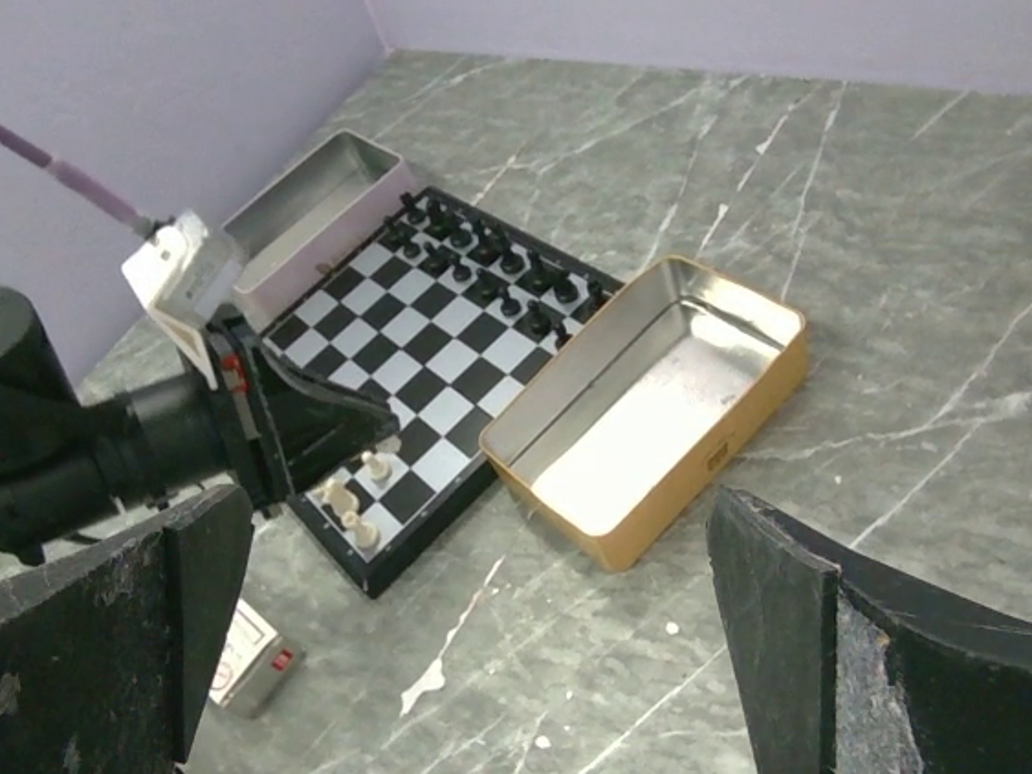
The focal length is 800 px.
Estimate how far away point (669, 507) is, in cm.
46.5
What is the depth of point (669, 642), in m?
0.44
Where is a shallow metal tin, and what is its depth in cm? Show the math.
Pixel: (646, 402)
Endpoints: (579, 330), (722, 463)
Apparent size = sqrt((722 - 579)**2 + (463 - 330)**2) = 195 px
True size ~ 13.0 cm
Distance = focal length * true size / apparent size = 800 * 13.0 / 195 = 53.3 cm
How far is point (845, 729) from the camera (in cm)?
8.9
